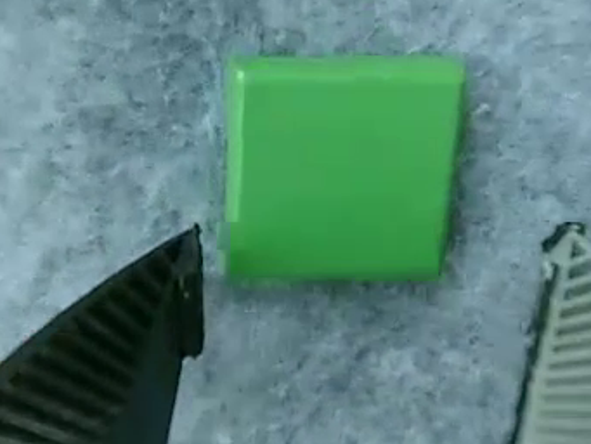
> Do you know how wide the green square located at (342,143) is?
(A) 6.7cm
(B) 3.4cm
B
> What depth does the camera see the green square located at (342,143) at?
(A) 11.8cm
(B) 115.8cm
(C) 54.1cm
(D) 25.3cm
A
